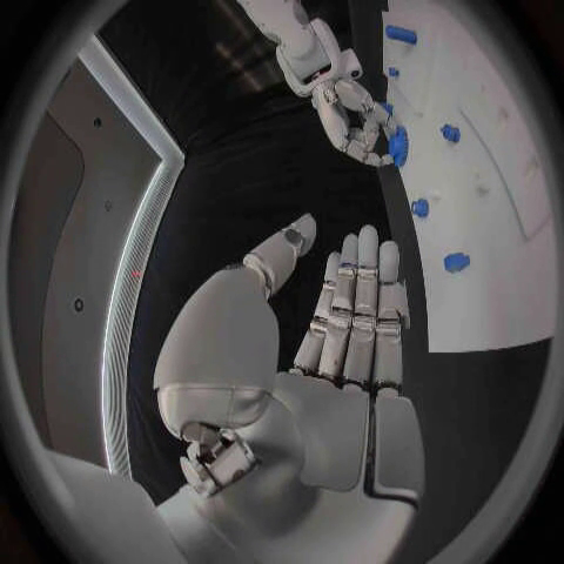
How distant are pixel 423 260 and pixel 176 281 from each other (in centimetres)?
121.2

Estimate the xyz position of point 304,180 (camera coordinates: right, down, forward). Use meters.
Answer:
(0.111, -0.448, 0.820)

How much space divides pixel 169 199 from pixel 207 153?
531mm

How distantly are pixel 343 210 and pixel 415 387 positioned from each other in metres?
0.656

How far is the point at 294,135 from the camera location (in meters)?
0.952

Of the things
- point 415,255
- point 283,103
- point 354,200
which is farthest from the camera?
point 283,103

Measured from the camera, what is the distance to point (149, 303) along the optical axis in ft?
3.302

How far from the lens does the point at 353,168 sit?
2.434 ft

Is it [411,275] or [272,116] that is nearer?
[411,275]

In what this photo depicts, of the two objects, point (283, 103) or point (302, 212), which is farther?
point (283, 103)

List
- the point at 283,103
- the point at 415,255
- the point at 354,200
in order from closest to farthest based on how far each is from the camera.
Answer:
1. the point at 415,255
2. the point at 354,200
3. the point at 283,103

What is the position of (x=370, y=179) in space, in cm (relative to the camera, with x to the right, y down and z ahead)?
(43.5, -41.5, 68.4)

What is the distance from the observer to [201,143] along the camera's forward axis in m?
1.316

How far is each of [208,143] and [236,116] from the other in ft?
1.355

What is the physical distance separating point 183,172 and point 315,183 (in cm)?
145.5

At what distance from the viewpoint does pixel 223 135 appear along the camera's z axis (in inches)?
49.47

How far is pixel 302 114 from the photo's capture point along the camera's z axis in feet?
3.292

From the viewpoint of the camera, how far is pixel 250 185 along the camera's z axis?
0.941 m

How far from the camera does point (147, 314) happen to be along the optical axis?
991 millimetres

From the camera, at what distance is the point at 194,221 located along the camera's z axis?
3.416 feet

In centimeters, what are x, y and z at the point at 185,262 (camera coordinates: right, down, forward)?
(-67.5, -10.2, 96.2)

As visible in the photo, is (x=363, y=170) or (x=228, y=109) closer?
(x=363, y=170)

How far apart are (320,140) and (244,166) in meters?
0.537
